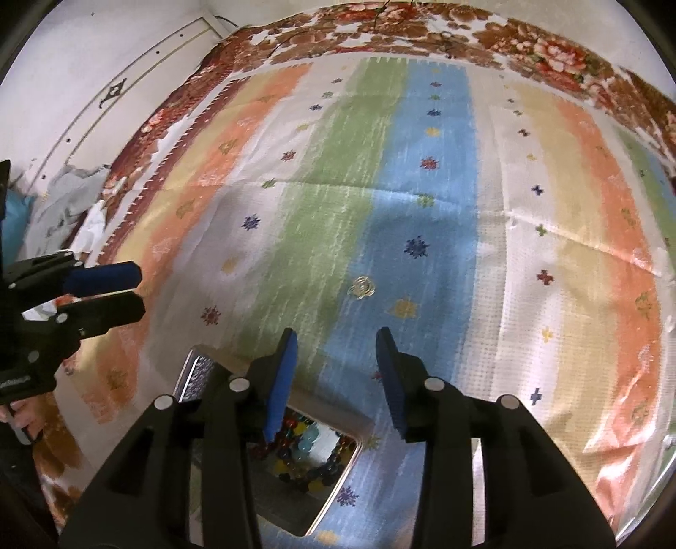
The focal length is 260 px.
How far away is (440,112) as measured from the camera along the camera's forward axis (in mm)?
311

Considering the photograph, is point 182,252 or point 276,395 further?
point 182,252

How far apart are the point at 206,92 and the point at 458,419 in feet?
2.794

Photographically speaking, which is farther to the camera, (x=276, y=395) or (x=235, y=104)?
(x=235, y=104)

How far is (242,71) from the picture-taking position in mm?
554

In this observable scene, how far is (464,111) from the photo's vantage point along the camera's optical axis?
30.4cm

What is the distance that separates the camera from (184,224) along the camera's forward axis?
1.048 ft

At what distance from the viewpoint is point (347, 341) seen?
0.220 m

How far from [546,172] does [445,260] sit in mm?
209

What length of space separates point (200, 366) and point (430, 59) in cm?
66.1

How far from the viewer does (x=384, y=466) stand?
164 mm

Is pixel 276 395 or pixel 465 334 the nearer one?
pixel 276 395

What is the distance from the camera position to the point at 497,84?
32.9 cm

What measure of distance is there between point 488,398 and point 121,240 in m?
0.571

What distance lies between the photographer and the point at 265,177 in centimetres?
32.0

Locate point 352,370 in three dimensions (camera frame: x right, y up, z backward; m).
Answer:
(0.012, -0.082, -0.208)

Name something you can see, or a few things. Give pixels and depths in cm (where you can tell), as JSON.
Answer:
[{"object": "open metal tin", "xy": [340, 479]}, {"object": "small silver spiral trinket", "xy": [363, 287], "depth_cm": 23.6}]

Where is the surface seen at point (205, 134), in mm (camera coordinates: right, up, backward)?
(-270, 287, -427)
